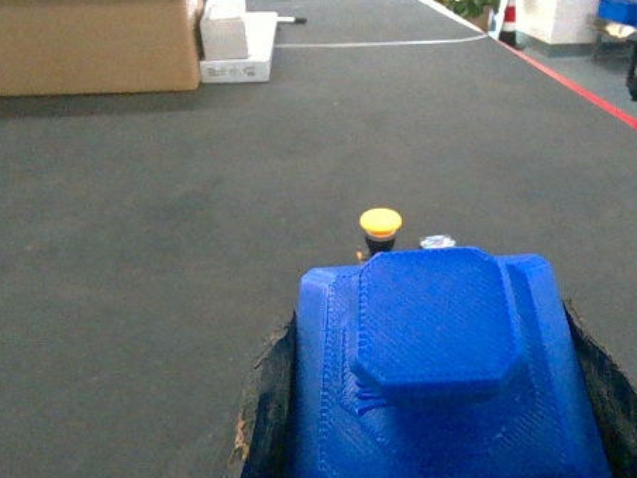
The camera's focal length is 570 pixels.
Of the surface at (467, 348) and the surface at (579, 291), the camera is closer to the surface at (467, 348).
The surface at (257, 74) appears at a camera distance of 117.4 centimeters.
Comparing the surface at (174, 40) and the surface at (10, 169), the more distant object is the surface at (174, 40).
